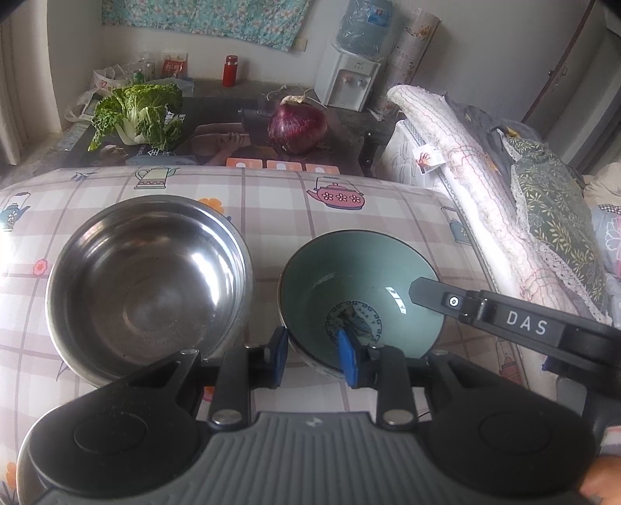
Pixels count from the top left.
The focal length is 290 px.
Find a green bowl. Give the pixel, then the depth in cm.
column 361, row 288, 20.6cm
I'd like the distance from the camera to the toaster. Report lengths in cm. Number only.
Toaster not visible.
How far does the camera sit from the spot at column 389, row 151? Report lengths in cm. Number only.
67.5
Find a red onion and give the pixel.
column 297, row 126
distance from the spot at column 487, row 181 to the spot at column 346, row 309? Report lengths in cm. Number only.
34.2
